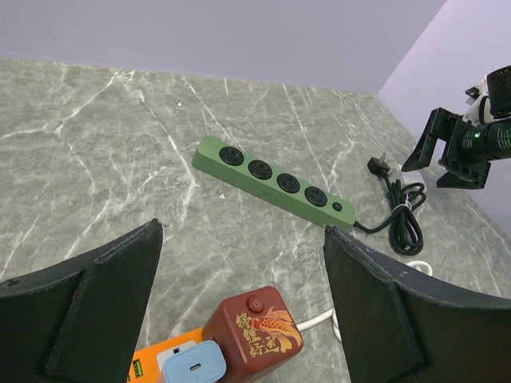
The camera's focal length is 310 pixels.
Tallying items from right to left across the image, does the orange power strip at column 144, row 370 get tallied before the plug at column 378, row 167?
no

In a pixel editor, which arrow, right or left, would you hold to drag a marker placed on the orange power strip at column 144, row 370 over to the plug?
right

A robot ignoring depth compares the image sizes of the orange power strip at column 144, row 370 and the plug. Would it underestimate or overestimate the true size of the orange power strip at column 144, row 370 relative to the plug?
overestimate

